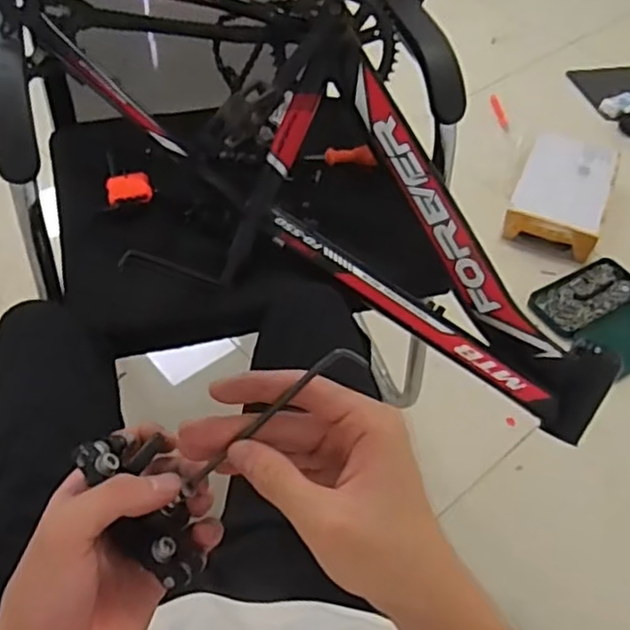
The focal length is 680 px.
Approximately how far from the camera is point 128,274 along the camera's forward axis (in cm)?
79.8

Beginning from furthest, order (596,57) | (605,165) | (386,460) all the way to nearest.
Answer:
(596,57)
(605,165)
(386,460)

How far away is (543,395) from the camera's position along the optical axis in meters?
0.81

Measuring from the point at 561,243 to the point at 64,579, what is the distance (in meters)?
1.38

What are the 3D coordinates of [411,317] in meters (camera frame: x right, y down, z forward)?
(0.113, 0.003, 0.804)

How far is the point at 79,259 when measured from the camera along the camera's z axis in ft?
2.71

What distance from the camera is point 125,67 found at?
1.89 meters

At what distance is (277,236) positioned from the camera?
31.73 inches

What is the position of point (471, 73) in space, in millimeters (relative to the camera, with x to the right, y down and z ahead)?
(449, -698, 1988)

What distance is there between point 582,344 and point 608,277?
0.73 m

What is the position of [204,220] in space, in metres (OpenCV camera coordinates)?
(-0.142, -0.121, 0.862)

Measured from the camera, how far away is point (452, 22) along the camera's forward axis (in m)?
2.21

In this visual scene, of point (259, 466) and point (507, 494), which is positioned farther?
point (507, 494)

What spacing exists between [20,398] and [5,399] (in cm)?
1.3

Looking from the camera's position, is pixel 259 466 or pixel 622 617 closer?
pixel 259 466

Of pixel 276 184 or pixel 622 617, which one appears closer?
pixel 276 184

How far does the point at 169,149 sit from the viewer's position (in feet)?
2.54

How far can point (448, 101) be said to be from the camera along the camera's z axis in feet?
2.65

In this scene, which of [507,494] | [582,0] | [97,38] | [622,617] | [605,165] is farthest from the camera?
[582,0]

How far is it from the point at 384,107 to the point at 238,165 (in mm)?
247

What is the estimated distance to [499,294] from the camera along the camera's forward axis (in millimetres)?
802

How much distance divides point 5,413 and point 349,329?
0.37 m

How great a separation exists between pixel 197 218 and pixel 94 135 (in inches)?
9.35
